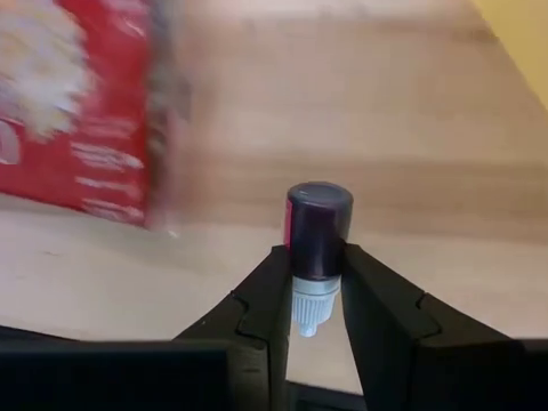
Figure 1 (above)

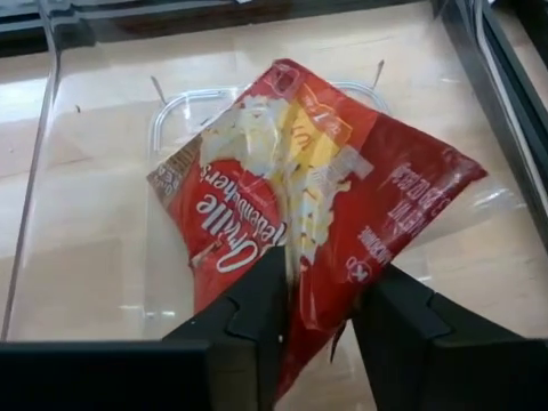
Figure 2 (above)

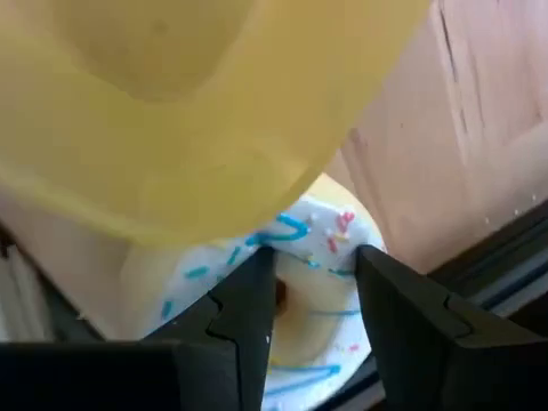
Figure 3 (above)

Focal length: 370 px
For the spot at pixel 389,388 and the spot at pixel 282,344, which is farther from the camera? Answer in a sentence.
As for the spot at pixel 389,388 and the spot at pixel 282,344, the farther away is the spot at pixel 282,344.
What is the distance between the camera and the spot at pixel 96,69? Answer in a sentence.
Along the camera's viewing axis, the spot at pixel 96,69 is 9.3 centimetres out.
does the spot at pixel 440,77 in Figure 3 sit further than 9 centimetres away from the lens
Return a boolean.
true
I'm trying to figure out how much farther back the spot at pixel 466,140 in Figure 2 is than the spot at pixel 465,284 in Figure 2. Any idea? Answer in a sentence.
The range offset of the spot at pixel 466,140 in Figure 2 beyond the spot at pixel 465,284 in Figure 2 is 4.4 centimetres.
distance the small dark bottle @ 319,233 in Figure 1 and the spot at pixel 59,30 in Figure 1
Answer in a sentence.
Measured in 3D, the distance from the small dark bottle @ 319,233 in Figure 1 to the spot at pixel 59,30 in Figure 1 is 10.5 centimetres.
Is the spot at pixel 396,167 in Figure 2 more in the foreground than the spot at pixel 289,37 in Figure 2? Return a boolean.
true
